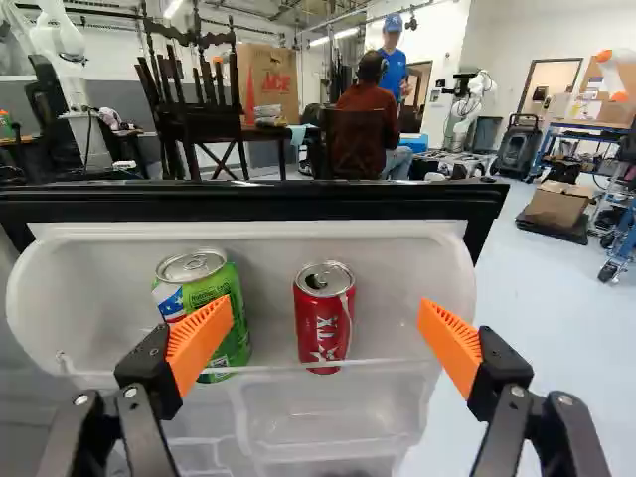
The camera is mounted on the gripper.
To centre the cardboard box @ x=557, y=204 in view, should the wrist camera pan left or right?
right
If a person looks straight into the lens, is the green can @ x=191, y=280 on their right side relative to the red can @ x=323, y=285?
yes
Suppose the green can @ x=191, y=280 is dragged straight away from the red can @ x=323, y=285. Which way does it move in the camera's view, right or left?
left
